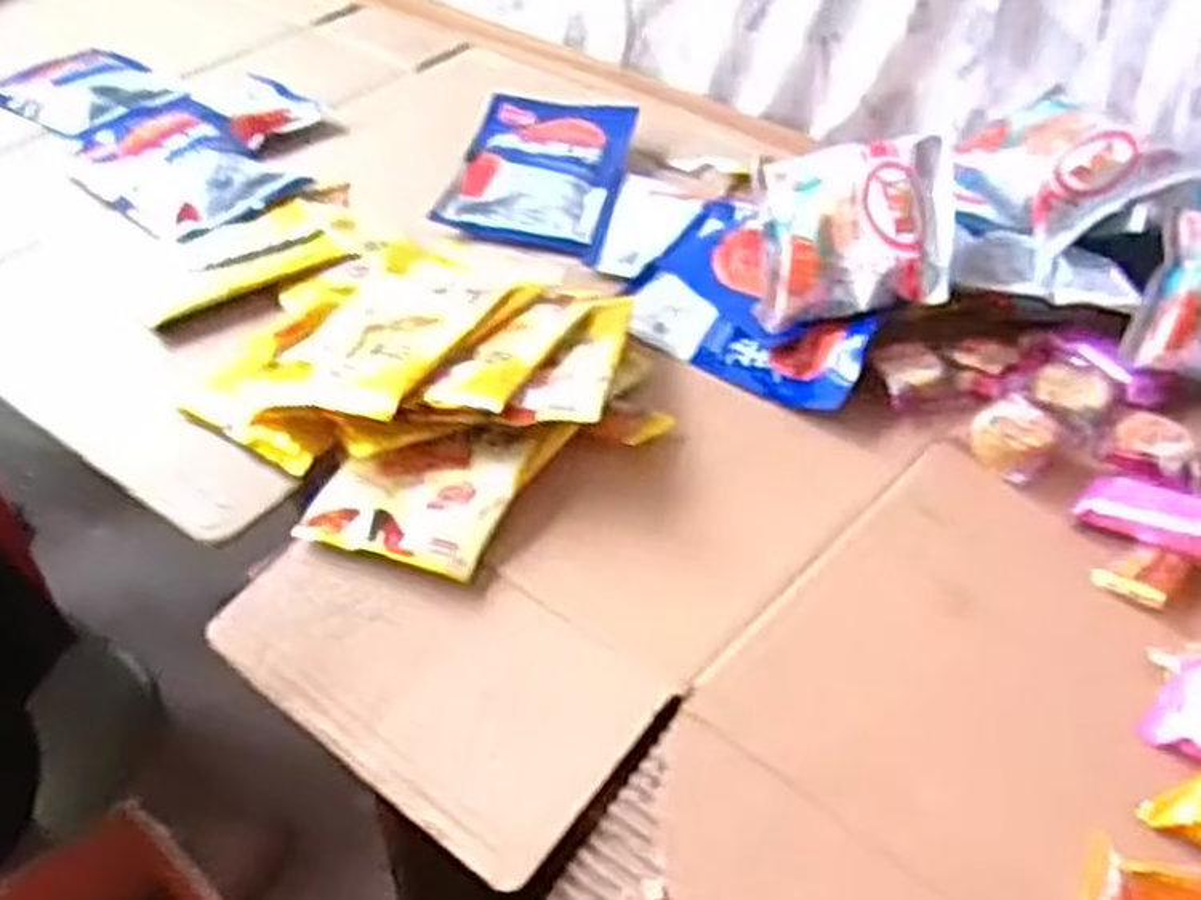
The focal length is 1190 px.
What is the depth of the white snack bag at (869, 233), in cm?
72.5
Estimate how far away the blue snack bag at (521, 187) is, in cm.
86.8
